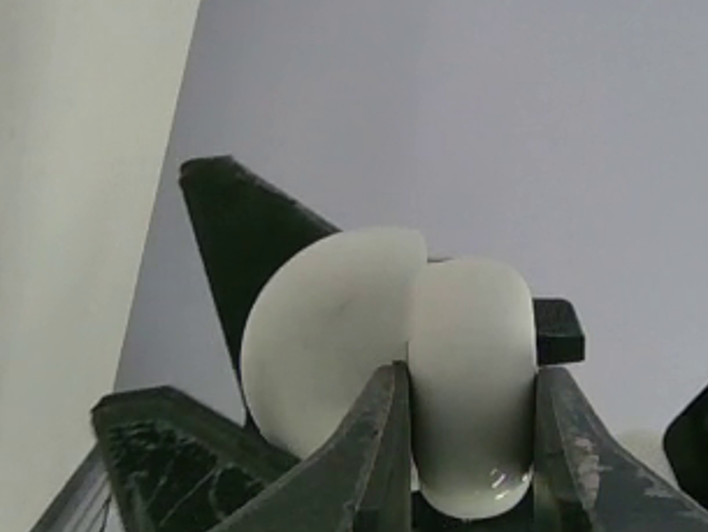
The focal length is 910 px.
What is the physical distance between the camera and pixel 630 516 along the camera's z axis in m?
0.08

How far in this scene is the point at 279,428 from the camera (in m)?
0.15

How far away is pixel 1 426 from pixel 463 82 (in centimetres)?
40.2

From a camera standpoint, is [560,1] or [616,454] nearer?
[616,454]

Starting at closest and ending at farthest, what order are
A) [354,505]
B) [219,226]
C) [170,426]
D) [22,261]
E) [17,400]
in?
[354,505]
[170,426]
[219,226]
[22,261]
[17,400]

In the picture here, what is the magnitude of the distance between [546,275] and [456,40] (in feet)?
0.65

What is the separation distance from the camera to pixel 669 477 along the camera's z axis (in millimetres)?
238

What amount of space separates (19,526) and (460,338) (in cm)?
47.2

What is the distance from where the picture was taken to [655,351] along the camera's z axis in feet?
2.40

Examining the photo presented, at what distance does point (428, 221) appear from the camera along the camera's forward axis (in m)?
0.72

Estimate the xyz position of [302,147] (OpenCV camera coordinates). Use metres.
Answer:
(-0.037, -0.090, 0.706)

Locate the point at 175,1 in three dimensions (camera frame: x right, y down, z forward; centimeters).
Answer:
(-10.4, -15.7, 55.5)

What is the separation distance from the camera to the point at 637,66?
67.4 centimetres

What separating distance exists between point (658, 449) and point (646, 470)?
0.16 m

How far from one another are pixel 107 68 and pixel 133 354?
0.34 meters

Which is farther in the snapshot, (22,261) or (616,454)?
(22,261)

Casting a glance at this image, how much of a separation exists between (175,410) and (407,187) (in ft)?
1.89

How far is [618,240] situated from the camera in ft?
2.33

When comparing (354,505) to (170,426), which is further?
(170,426)

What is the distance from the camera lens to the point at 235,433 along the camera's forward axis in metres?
0.15

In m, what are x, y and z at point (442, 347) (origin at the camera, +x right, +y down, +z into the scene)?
(0.013, 0.012, 0.133)

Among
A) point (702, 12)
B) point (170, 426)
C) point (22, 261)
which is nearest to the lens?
point (170, 426)

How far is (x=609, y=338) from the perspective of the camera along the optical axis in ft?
2.40
